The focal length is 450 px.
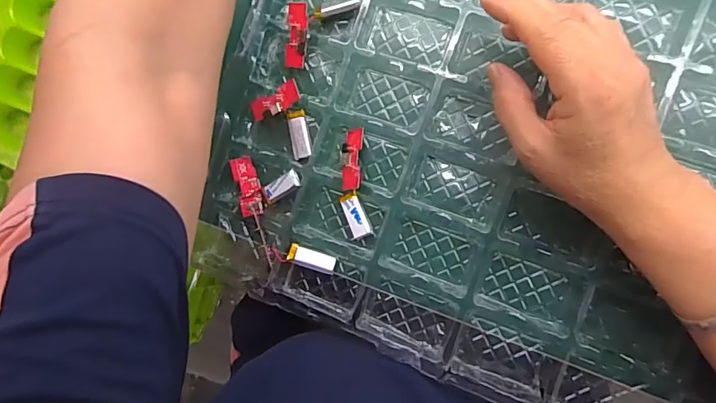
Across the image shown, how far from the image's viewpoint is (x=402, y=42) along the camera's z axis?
32.0 cm

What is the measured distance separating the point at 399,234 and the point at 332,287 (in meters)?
0.062

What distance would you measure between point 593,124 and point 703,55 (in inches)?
4.86

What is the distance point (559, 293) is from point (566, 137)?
0.120 m

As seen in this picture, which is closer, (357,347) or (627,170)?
(627,170)

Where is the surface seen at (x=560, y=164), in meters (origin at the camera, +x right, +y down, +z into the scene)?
(0.107, -0.020, 0.239)

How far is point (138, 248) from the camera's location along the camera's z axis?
0.629 ft

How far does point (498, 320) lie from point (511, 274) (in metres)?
0.032

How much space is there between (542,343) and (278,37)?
283 millimetres

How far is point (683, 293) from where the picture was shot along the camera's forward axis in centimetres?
23.1

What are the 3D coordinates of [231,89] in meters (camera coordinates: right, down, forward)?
(-0.092, -0.082, 0.331)

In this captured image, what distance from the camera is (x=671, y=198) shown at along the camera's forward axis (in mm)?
228

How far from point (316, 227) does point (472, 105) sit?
141mm

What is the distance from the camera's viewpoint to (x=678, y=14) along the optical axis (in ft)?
0.918

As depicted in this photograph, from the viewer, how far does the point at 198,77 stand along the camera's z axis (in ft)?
0.806

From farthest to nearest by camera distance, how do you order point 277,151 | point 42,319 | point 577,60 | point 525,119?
point 277,151 → point 525,119 → point 577,60 → point 42,319

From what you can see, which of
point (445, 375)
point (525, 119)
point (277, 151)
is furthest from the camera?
point (277, 151)

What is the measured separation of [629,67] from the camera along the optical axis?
22.0 cm

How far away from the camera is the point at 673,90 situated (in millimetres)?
272

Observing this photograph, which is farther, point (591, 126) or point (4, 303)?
point (591, 126)

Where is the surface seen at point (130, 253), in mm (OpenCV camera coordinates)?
(-95, 22, 190)

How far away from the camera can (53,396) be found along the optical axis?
0.522 feet
